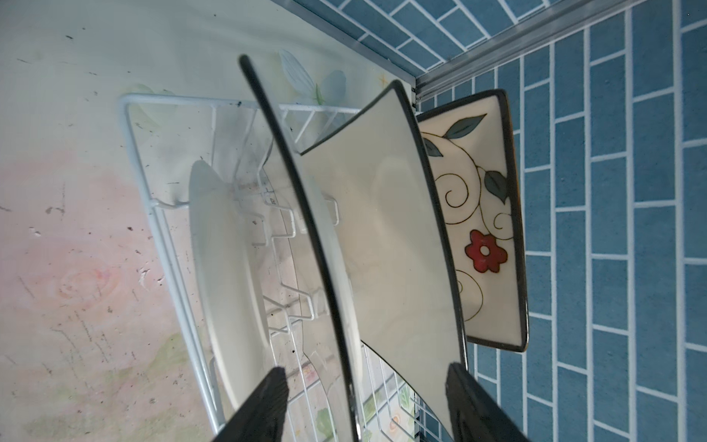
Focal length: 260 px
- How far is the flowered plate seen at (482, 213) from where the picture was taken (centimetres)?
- 23.0 centimetres
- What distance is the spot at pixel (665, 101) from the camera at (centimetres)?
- 30.5 centimetres
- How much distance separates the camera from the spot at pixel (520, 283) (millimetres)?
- 211 millimetres
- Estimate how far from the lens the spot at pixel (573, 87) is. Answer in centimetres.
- 37.3 centimetres
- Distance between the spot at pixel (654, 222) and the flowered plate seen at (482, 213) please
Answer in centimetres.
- 26.7 centimetres
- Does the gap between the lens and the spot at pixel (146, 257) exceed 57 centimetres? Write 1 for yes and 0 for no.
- 0
